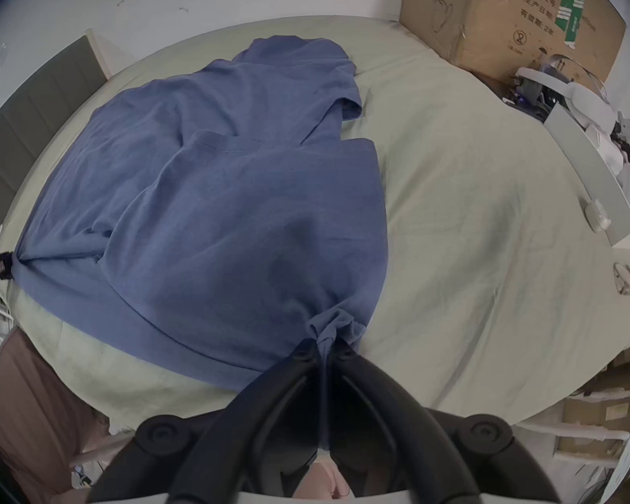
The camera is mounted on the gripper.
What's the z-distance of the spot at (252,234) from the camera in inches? Estimated at 5.7 inches.
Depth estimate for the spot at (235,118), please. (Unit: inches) Its depth is about 7.8 inches.
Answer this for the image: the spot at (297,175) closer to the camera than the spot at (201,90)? yes
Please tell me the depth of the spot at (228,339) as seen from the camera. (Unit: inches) Looks like 4.9 inches.
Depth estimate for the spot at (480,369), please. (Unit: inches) 4.4 inches, roughly.
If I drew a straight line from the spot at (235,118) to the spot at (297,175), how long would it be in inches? approx 4.4 inches
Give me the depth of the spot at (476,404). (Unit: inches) Depth: 4.0 inches.
